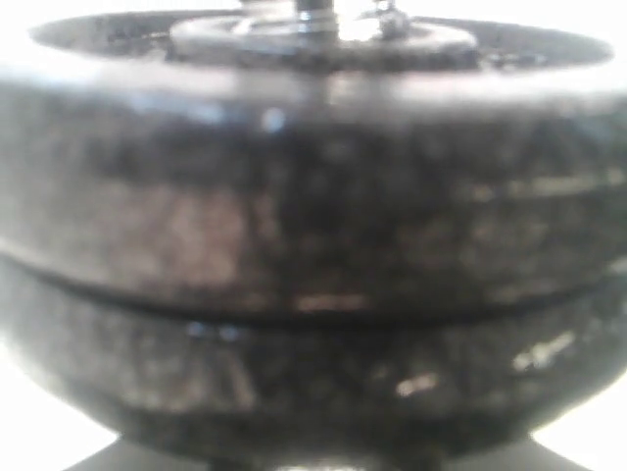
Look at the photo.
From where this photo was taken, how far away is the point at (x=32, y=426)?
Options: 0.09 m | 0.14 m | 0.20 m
0.20 m

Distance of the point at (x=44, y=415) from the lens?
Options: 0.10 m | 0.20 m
0.20 m

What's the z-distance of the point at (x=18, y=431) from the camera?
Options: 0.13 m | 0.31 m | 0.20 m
0.20 m

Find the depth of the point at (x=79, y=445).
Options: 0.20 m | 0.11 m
0.20 m

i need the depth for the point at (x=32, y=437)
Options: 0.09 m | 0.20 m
0.20 m

